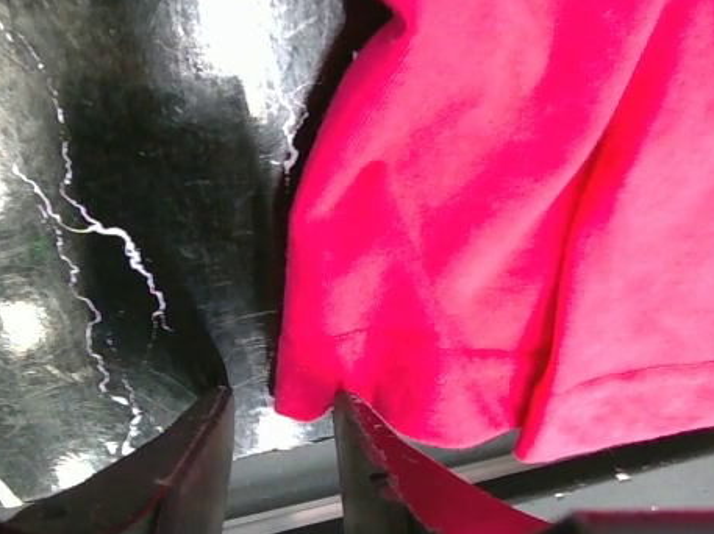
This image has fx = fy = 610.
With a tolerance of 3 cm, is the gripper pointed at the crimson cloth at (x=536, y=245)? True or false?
false
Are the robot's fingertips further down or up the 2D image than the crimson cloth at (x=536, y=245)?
down
